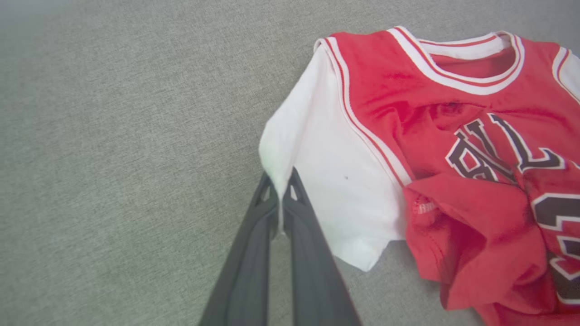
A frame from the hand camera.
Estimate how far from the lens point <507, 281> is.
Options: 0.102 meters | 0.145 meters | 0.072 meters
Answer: 0.145 meters
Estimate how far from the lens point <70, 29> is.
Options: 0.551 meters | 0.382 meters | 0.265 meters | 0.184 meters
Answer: 0.184 meters
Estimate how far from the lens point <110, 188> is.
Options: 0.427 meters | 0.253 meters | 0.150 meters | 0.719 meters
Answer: 0.150 meters
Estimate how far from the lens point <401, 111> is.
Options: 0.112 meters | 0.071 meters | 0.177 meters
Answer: 0.177 meters
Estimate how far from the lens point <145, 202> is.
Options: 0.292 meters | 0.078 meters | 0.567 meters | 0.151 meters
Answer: 0.151 meters
